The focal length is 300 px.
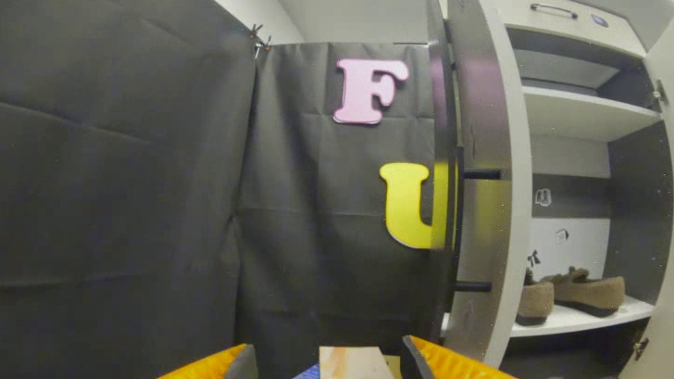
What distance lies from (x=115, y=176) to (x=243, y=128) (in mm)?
610

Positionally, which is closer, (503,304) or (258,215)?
(503,304)

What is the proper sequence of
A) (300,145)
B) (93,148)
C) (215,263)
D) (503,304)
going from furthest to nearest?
1. (300,145)
2. (215,263)
3. (93,148)
4. (503,304)

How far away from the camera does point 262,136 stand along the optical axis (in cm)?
114.3

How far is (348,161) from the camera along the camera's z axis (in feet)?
3.599

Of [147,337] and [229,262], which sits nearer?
[147,337]

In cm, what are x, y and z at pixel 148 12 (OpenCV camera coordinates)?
(-55.5, -62.0, 60.5)

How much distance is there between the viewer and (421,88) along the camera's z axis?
112.7 cm

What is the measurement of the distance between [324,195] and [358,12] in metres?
2.718

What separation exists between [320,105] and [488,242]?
1.046m

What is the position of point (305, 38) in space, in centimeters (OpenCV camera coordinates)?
(-37.2, -216.1, 327.2)

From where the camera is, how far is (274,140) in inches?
44.71

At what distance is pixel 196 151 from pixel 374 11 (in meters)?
2.776

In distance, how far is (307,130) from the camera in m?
1.147

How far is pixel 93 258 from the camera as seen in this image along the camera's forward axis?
0.502 meters

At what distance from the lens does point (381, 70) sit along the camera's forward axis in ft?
3.875

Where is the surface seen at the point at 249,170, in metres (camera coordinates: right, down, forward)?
(-0.339, -0.083, 1.114)

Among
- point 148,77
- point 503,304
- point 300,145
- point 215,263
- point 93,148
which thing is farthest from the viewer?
point 300,145

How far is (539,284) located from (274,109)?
113.3cm

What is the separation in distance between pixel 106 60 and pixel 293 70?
842 mm

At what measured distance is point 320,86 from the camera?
46.89 inches

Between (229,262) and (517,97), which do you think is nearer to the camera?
(517,97)

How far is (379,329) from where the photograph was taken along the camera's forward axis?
968 mm
